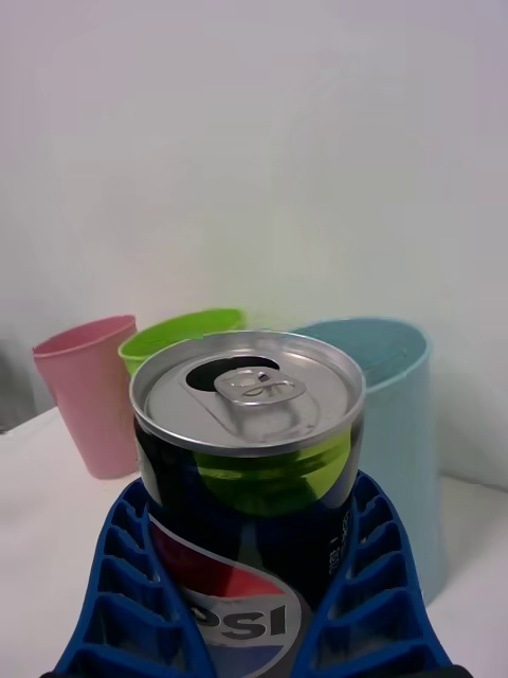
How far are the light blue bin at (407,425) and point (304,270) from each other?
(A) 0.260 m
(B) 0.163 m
A

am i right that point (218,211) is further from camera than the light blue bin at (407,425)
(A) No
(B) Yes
B

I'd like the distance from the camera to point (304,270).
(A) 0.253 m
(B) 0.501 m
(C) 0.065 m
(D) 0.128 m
B

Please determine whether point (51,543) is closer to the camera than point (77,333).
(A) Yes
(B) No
A

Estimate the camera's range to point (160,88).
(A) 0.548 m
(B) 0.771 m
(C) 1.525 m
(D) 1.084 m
A

